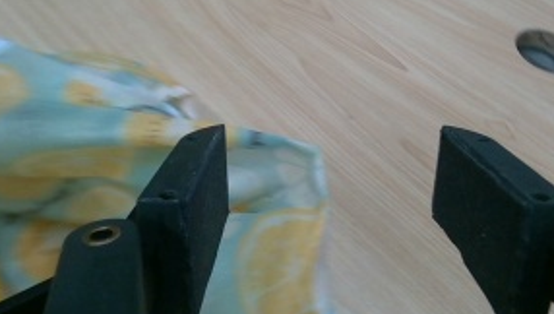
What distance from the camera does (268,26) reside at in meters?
0.309

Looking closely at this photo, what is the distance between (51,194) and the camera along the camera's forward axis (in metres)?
0.184

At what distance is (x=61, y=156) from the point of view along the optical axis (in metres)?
0.174

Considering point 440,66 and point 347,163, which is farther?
point 440,66

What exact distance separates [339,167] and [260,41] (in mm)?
115

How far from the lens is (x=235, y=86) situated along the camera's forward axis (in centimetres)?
27.7

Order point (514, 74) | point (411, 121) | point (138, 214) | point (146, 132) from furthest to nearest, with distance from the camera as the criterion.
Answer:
point (514, 74) → point (411, 121) → point (146, 132) → point (138, 214)

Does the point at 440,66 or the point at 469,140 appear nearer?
the point at 469,140

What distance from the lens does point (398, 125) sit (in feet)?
0.869

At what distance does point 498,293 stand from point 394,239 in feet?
0.491

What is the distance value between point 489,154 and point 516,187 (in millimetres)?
13

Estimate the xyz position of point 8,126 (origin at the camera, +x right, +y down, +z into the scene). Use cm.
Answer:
(-10.8, -1.2, 17.3)

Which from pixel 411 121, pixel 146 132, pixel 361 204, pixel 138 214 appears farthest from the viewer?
pixel 411 121

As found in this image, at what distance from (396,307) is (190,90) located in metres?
0.176

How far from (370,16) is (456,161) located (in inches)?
10.22

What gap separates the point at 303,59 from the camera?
29.2 cm

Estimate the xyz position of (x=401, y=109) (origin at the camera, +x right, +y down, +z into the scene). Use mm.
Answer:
(82, -31, 271)

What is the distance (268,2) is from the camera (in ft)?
1.063

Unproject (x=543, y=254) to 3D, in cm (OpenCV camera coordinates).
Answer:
(4.5, 1.6, 7.0)

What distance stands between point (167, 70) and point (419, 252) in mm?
193

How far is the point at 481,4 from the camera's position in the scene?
33.6 centimetres

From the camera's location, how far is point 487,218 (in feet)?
0.260

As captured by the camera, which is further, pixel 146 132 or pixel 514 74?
pixel 514 74
